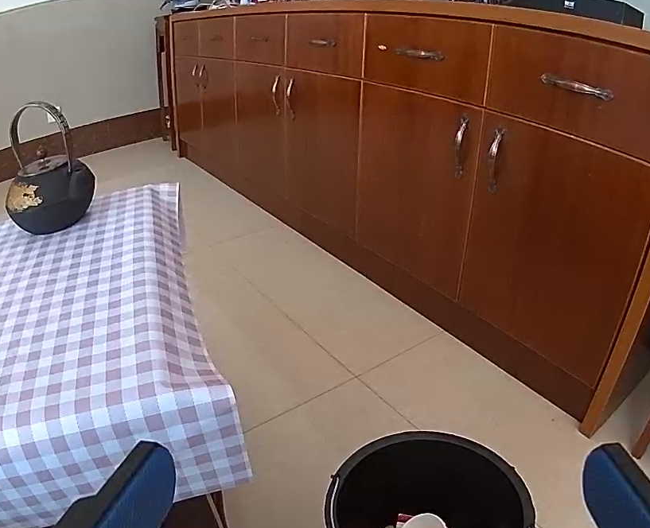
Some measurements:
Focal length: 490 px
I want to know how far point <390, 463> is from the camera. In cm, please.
~59.7 cm.
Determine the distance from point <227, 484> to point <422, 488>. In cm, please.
~31.5 cm.
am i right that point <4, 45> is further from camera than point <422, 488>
Yes.
